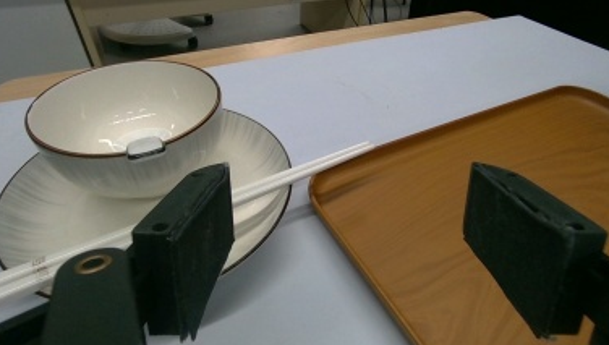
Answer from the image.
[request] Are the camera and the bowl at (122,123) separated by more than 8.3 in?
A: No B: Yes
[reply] B
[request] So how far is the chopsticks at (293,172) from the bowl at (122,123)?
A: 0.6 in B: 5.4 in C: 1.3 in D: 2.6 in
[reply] B
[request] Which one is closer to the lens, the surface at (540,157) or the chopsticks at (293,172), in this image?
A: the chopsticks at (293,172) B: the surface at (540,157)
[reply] A
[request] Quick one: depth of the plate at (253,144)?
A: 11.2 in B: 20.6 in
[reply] A
